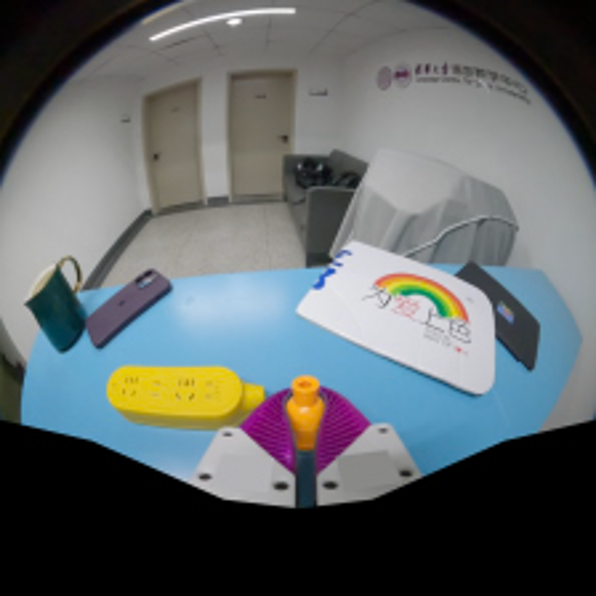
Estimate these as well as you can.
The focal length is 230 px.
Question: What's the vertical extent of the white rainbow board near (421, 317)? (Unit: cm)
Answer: 1.7

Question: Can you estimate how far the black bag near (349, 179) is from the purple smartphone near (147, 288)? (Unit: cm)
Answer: 196.9

